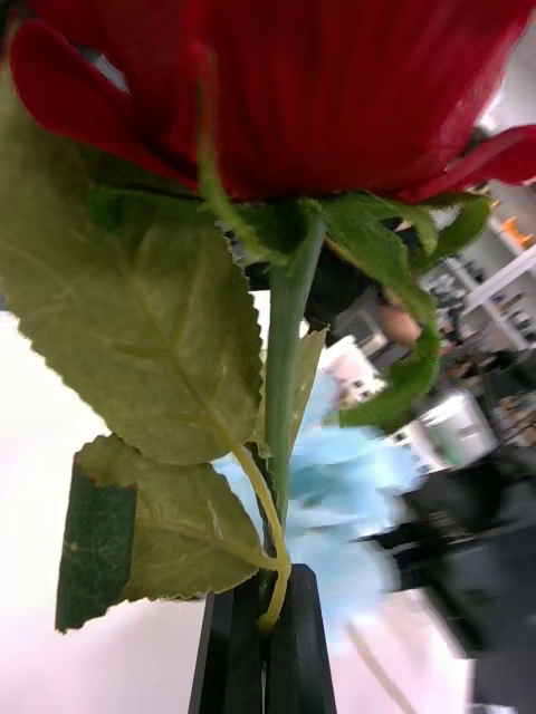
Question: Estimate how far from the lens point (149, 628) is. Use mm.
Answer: 369 millimetres.

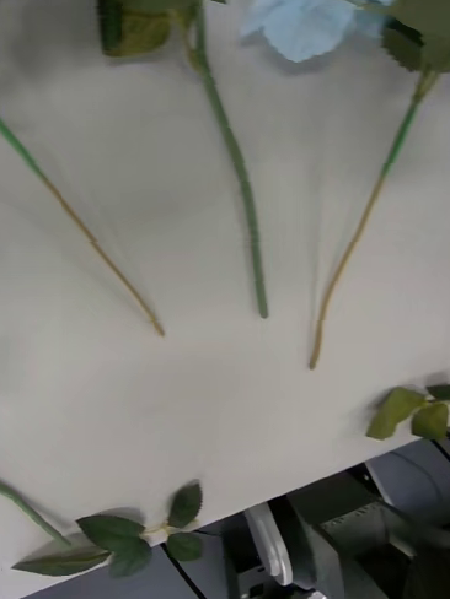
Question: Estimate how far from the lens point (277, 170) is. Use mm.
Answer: 292 millimetres.

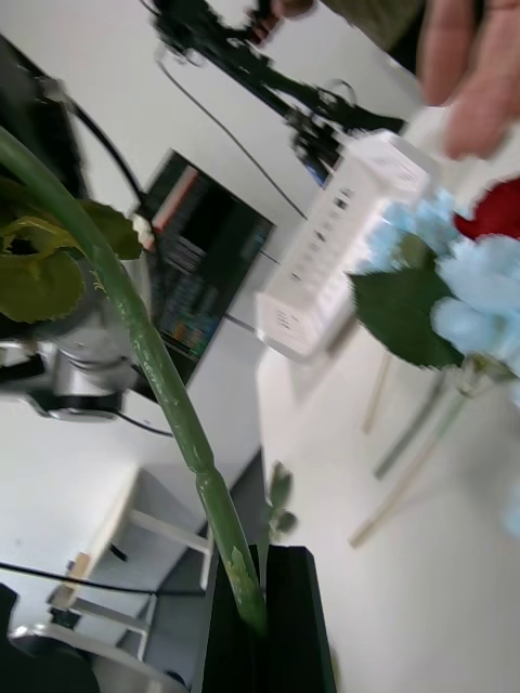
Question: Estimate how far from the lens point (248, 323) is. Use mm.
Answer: 2467 millimetres.

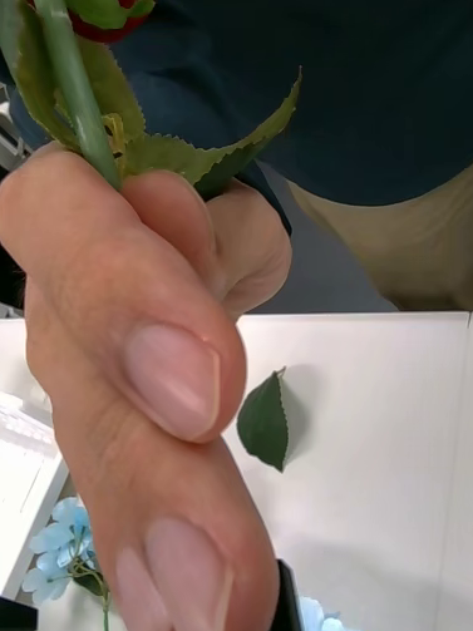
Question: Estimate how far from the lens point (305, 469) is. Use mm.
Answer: 481 millimetres.

